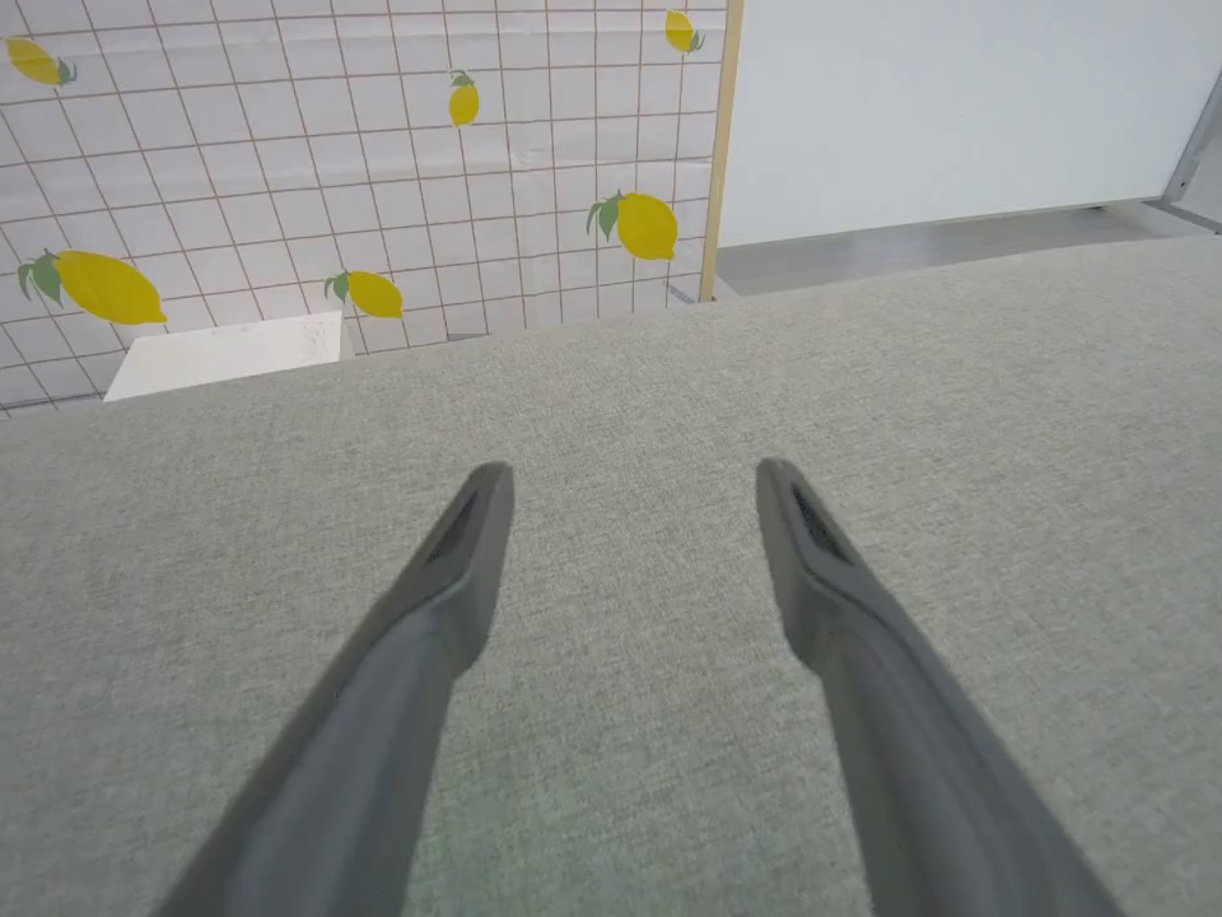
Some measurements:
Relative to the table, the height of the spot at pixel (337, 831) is 2.5 inches.
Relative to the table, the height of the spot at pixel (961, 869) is 2.5 inches.
